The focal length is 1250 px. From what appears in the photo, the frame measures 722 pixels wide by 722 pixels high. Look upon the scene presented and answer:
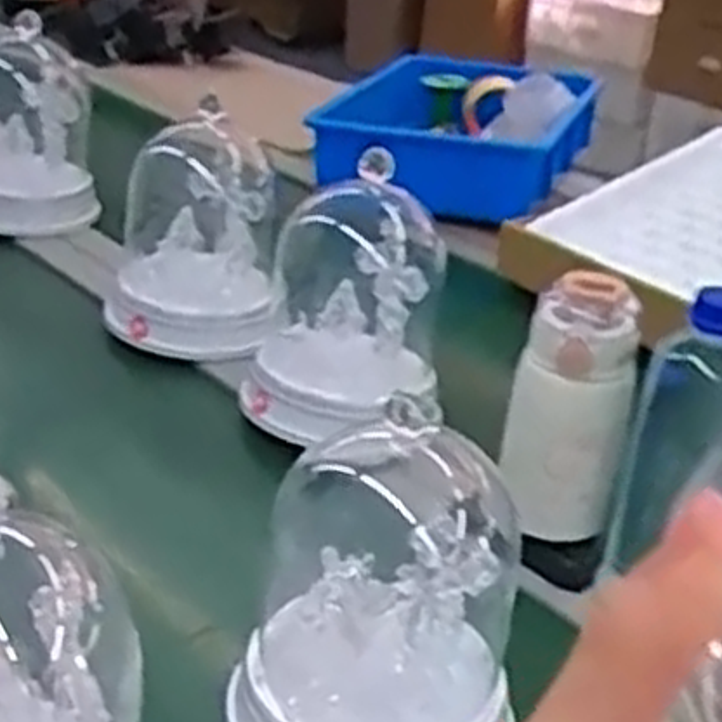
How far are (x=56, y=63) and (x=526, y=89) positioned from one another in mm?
563

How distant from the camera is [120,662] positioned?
1.916 feet

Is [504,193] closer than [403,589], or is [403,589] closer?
[403,589]

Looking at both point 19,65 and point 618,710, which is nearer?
point 618,710

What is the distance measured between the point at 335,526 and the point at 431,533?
7.2 centimetres

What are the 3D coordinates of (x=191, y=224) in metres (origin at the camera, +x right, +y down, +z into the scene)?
(-0.149, -0.120, 1.088)

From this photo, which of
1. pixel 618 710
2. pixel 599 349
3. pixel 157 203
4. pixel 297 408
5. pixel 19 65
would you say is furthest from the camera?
pixel 19 65

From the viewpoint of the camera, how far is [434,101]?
1.687 metres

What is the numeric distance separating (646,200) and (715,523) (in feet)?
3.957

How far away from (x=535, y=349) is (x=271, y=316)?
0.314 metres

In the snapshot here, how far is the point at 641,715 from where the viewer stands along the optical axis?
0.228 m

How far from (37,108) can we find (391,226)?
51.7 cm

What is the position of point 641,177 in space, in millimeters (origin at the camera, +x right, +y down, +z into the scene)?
(305, -200, 1387)

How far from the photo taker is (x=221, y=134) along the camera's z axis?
1048 millimetres

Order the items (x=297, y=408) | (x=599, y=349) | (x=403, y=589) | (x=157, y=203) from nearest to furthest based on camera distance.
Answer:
(x=403, y=589), (x=599, y=349), (x=297, y=408), (x=157, y=203)

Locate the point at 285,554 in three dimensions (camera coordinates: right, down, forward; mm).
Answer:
(-40, 103, 660)

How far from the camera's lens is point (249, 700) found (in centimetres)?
64.2

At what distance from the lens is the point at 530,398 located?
77.4 cm

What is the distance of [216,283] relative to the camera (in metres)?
1.050

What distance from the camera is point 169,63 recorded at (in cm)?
200.3

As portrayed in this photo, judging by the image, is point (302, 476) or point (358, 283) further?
point (358, 283)

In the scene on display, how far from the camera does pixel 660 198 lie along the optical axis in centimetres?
140.1

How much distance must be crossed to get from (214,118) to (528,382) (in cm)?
39.6
